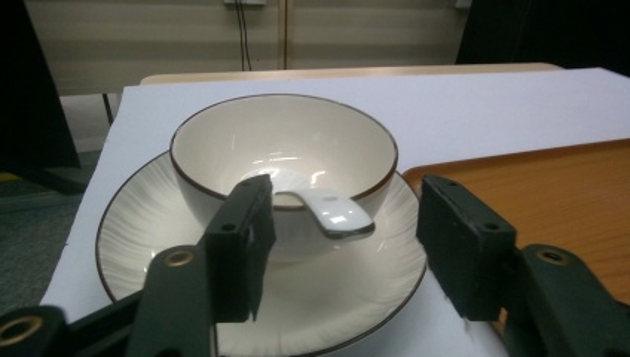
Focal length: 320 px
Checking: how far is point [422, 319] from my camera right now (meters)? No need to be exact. roughly 0.17 meters
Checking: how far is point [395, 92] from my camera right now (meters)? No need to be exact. roughly 0.42 meters
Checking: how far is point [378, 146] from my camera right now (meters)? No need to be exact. roughly 0.18 meters
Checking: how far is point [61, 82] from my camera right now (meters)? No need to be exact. roughly 1.20 meters
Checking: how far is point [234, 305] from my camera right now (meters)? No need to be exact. roughly 0.07 meters
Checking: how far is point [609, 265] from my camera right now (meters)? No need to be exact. roughly 0.20 meters
